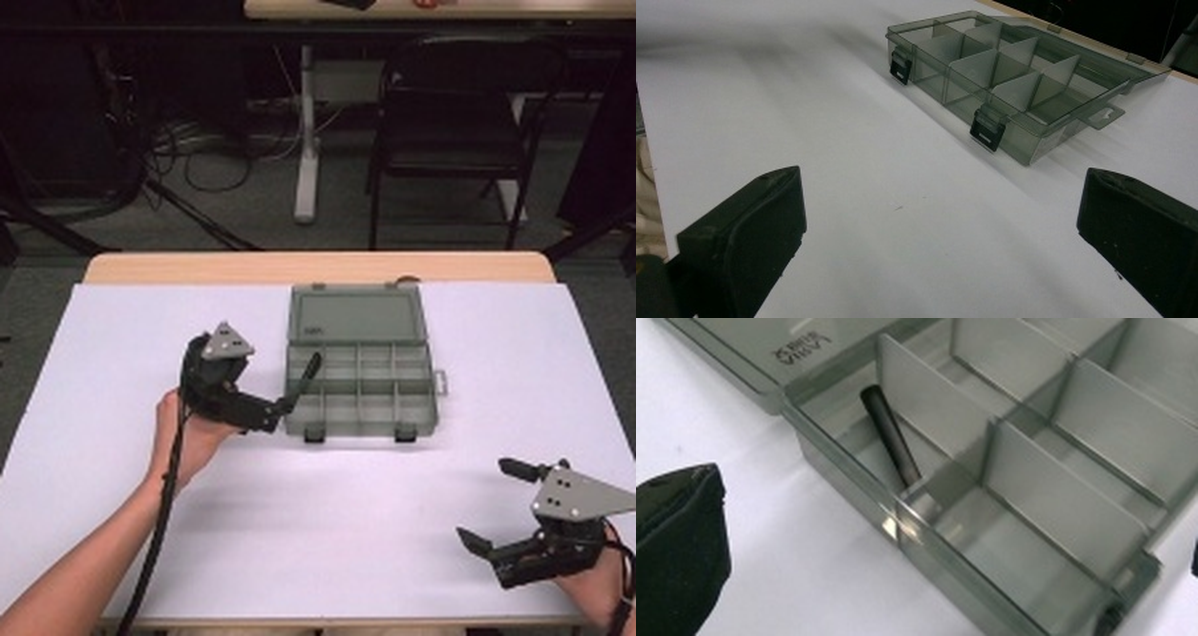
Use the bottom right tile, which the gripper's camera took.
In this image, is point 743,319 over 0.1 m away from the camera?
Yes.

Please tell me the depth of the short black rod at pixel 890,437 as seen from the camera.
That's 0.202 m.

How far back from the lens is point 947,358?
0.245 m.

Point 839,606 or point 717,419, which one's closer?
It's point 839,606.

